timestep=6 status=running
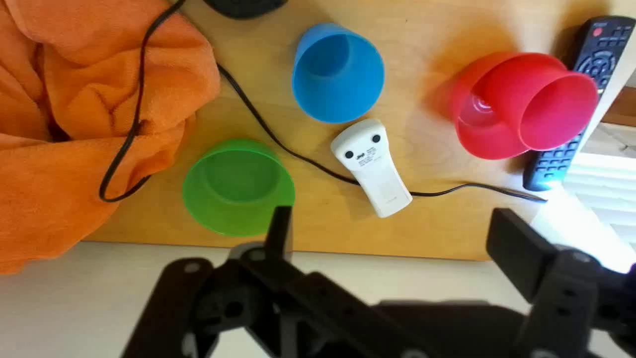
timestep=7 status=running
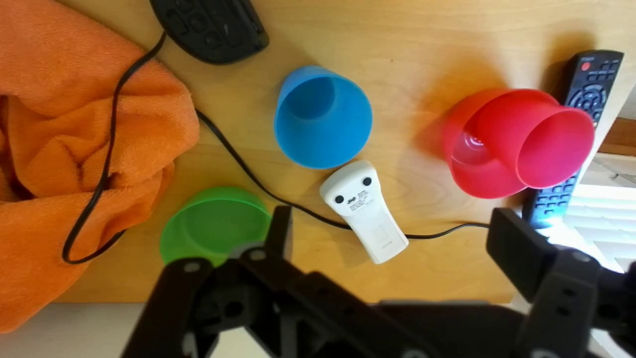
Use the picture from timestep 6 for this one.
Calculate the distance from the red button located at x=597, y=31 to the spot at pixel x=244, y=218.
About 43.1 cm
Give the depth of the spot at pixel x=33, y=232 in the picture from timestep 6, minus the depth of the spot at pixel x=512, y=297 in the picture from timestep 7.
-27.4 cm
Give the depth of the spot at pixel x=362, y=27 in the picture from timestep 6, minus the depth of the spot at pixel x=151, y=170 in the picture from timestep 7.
5.5 cm
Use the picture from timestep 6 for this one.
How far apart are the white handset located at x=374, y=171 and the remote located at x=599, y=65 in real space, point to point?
About 26.2 cm
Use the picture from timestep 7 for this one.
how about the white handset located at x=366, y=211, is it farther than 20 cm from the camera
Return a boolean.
True
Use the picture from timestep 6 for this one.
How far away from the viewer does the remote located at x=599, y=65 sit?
About 39.0 cm
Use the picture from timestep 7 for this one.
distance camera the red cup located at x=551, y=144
About 36.8 cm
